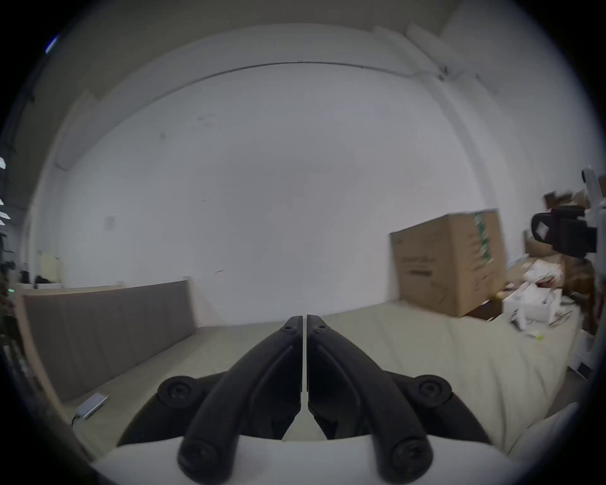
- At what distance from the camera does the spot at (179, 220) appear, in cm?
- The spot at (179, 220) sits about 121.8 cm away.
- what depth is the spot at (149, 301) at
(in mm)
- Estimated at 697 mm.
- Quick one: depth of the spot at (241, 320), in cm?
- About 112.4 cm.
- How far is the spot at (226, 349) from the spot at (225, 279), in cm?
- roughly 51.9 cm
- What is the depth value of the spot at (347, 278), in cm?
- It's roughly 119.9 cm from the lens.
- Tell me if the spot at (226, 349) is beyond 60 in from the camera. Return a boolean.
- false
